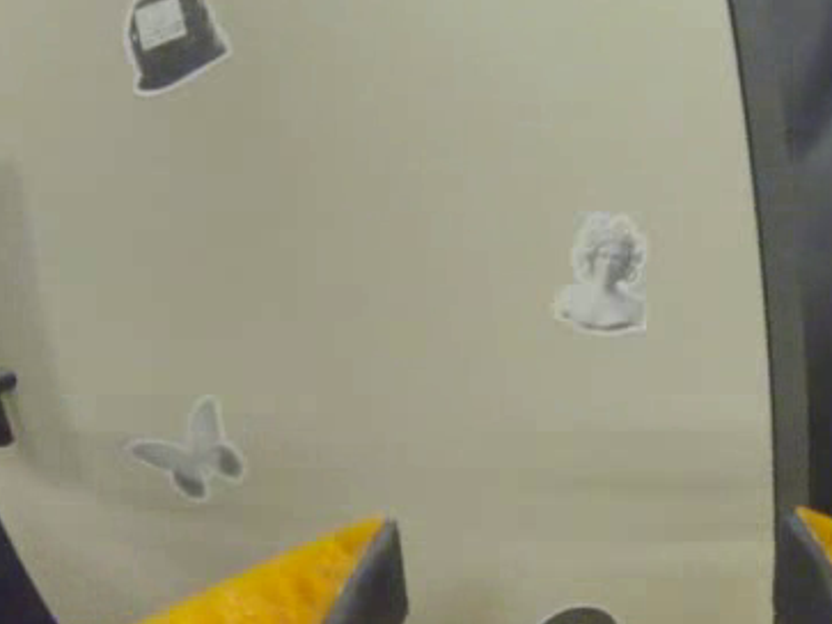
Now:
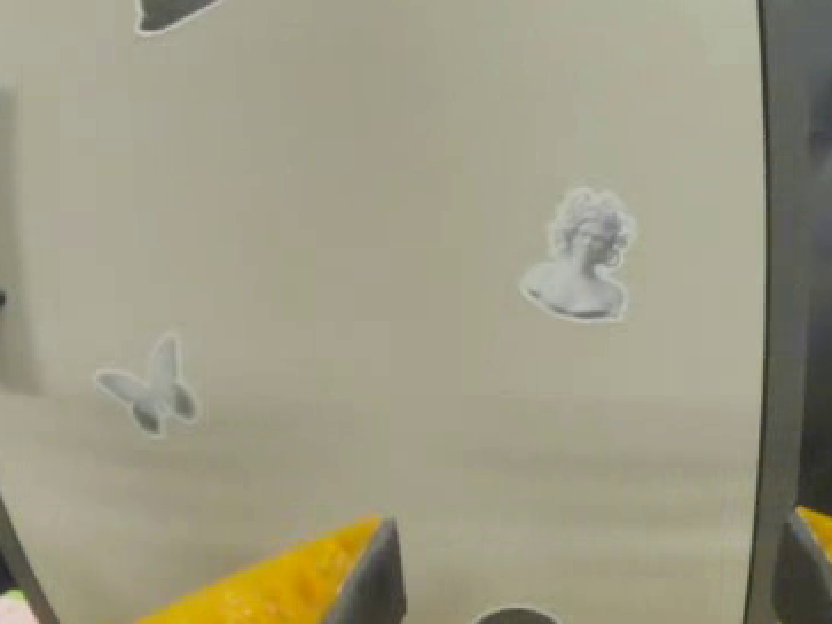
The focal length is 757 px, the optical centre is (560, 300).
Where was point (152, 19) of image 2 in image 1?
moved
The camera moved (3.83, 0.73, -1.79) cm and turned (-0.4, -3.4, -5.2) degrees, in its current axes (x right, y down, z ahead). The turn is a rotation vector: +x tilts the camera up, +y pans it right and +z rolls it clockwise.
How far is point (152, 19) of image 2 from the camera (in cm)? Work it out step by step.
In image 1: it moved, so can't triangulate
Depth by eye ≈ 21.9 cm
